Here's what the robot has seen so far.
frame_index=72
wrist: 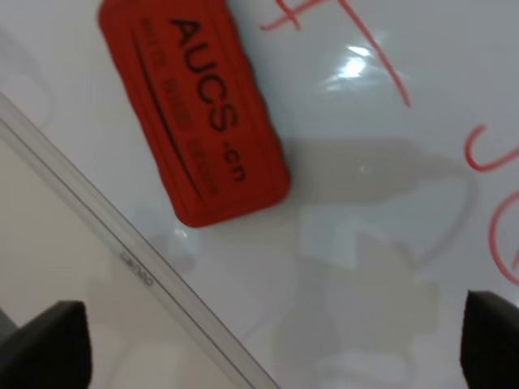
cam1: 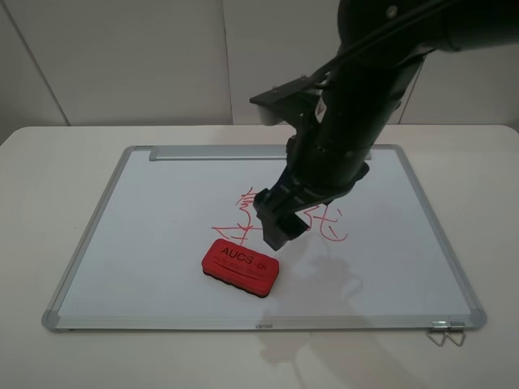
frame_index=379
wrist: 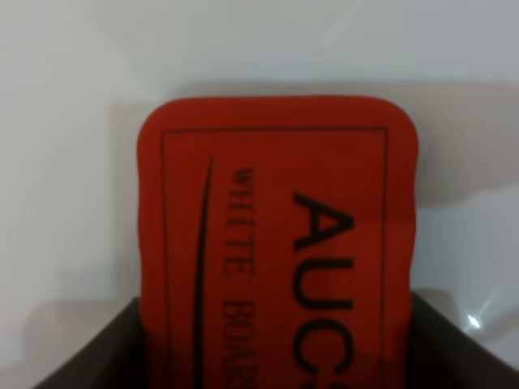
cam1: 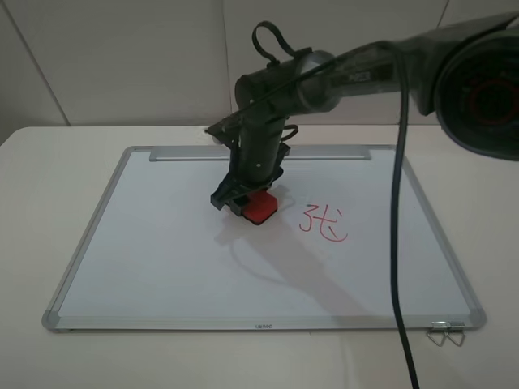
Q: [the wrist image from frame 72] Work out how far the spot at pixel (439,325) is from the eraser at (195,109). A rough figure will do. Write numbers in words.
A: Sixteen centimetres.
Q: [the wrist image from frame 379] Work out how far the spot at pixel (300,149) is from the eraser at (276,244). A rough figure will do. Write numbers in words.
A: Two centimetres.
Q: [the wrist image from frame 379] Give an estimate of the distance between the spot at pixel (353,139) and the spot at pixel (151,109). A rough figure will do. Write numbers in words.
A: Five centimetres.
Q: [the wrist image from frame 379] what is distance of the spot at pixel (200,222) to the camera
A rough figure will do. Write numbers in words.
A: Nine centimetres.
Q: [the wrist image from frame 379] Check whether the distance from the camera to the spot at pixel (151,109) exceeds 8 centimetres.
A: Yes.
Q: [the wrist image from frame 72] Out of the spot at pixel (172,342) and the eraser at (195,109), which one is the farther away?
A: The spot at pixel (172,342).
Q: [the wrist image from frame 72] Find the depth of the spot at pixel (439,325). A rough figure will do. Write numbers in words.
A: Twenty-five centimetres.
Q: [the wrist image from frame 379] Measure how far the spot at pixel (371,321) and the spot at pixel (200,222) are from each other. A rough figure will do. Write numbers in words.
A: Four centimetres.
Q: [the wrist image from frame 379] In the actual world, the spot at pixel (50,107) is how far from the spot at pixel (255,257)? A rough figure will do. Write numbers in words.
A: Six centimetres.
